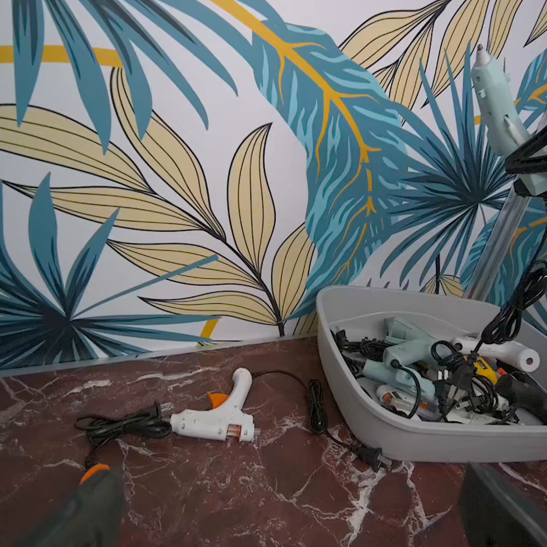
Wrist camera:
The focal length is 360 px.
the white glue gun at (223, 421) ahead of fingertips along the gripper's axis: 264 mm
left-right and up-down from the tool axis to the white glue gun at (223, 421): Left: 86 mm, then down: 265 mm
